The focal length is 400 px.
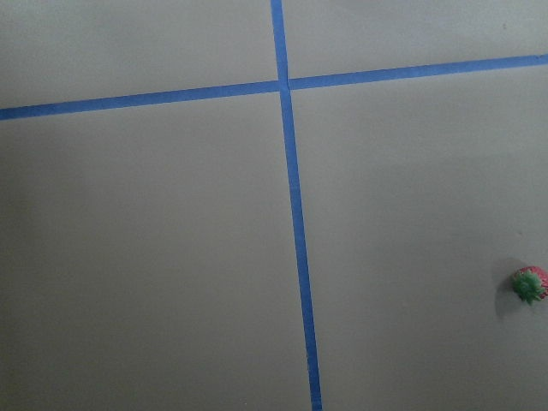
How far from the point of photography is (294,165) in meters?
0.367

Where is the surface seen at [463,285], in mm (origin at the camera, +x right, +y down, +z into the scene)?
(178, 73, 375)

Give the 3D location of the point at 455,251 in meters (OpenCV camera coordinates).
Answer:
(0.169, 0.041, 0.373)

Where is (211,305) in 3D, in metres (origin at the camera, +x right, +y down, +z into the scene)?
(-0.059, 0.091, 0.372)

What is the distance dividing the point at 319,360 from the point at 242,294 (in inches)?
3.78

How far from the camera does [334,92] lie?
0.363 meters

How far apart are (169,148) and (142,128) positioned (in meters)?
0.030

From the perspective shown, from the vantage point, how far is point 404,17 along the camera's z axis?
0.361m

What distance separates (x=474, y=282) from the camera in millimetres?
375

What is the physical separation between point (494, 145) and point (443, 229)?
9.1 centimetres

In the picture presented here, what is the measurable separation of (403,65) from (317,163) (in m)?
0.118

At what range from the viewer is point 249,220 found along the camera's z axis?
36.8cm

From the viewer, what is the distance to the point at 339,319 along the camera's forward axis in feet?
1.232

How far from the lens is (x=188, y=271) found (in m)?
0.370

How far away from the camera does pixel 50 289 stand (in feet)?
1.211

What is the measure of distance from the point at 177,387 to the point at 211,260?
0.125 meters

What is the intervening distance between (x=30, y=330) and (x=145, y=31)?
0.971 ft

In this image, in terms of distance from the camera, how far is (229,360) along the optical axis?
14.80 inches
